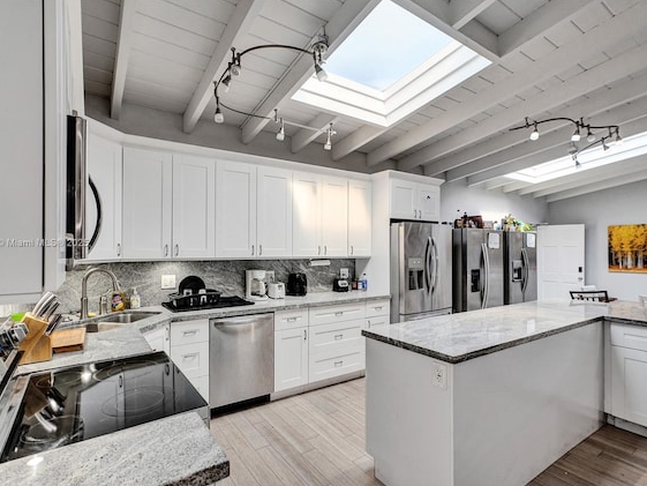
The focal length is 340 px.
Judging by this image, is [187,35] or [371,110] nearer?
[187,35]

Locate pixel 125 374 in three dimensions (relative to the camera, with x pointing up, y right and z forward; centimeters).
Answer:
(-57, -86, 141)

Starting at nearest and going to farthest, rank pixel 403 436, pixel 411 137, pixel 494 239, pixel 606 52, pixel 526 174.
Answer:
1. pixel 403 436
2. pixel 606 52
3. pixel 411 137
4. pixel 494 239
5. pixel 526 174

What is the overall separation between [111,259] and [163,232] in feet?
1.52

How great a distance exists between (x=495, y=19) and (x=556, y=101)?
1252mm

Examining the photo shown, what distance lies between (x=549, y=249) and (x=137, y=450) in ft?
26.3

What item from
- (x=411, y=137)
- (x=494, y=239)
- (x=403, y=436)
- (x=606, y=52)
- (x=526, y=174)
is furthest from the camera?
(x=526, y=174)

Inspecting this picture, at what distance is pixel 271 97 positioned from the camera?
9.46 feet

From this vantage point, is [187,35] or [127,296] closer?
[187,35]

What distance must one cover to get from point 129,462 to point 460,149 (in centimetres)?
486

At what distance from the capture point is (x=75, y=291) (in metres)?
2.66

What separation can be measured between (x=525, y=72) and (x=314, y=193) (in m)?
2.16

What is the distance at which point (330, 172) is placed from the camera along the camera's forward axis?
12.7 feet

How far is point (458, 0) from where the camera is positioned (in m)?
2.06

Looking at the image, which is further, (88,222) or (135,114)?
(135,114)

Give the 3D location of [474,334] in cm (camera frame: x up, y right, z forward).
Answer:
(-55, 91, 207)

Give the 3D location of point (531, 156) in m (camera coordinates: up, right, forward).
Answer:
(1.25, 2.97, 4.96)

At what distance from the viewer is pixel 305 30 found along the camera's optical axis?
7.14 feet

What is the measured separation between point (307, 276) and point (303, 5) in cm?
277

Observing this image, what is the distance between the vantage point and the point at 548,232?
23.2 feet

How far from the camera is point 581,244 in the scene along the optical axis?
664cm

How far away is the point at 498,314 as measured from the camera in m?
2.67

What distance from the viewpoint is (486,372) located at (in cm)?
185
